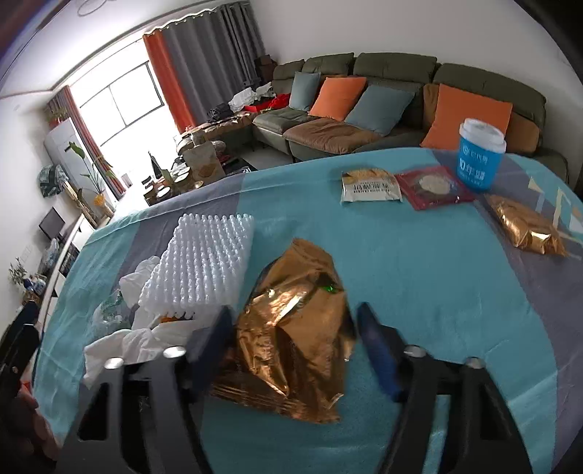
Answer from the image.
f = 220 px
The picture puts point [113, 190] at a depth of 101 in.
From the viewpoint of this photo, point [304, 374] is 4 in away.
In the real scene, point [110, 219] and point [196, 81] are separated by 93 in, point to point.
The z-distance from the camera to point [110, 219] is 91 in.
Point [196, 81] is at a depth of 93 in.
